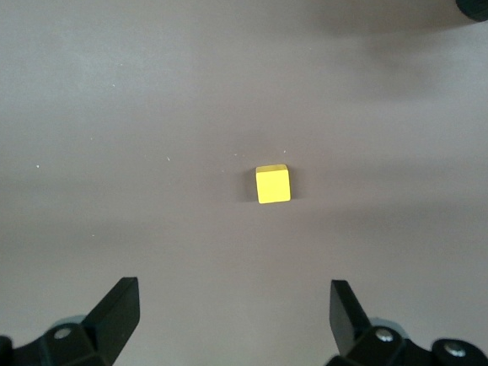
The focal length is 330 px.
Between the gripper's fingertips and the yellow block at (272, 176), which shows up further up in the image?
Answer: the yellow block at (272, 176)
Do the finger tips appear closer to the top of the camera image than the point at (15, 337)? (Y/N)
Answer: Y
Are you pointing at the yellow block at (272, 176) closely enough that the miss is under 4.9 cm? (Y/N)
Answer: Y
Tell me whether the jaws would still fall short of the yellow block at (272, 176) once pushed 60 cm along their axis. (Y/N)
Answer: N
